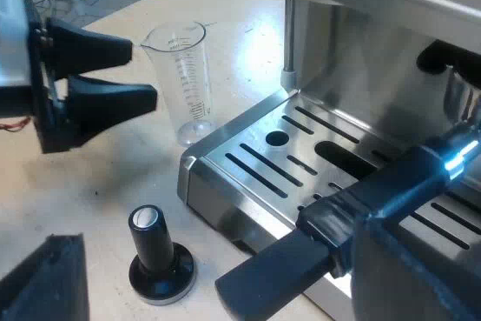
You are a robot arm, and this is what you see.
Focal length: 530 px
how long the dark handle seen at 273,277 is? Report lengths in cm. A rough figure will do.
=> Approximately 5 cm
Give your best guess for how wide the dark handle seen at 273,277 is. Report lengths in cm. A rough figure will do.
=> Approximately 2 cm
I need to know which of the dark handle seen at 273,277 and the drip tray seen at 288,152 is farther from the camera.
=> The drip tray
